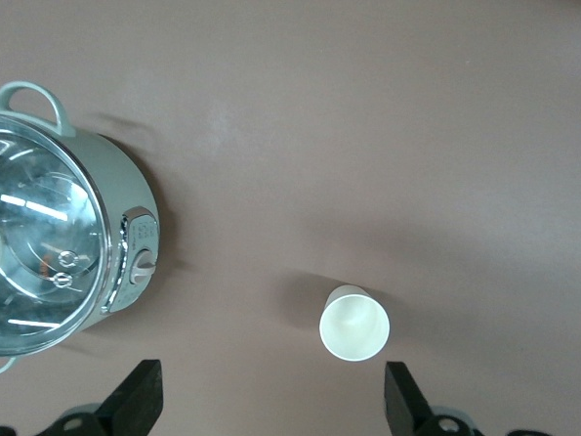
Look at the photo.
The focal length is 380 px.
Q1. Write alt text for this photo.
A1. A robot gripper's view of a pale green electric cooker with a clear lid and a small white cup on a plain greyish surface.

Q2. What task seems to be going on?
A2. Probably reaching for the white cup

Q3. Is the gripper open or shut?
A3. The gripper is open, with its two fingers spread apart.

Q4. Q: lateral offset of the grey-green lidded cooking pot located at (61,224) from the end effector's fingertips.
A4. Left 267 millimeters

